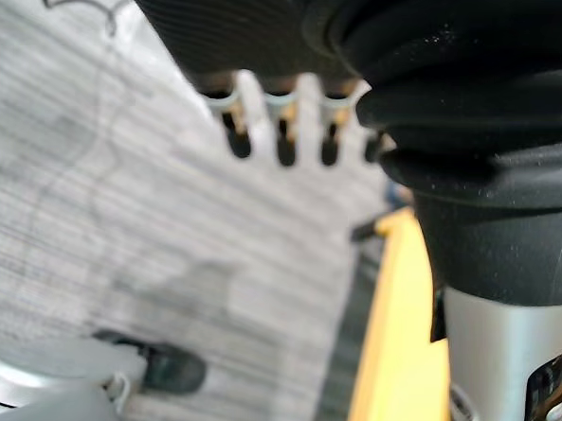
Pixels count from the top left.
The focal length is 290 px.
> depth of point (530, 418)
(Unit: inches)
Close to 3.5 inches.
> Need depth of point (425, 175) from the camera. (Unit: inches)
Roughly 2.5 inches.
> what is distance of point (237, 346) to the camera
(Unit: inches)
It's 21.3 inches away.
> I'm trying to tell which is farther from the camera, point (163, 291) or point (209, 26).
Probably point (163, 291).
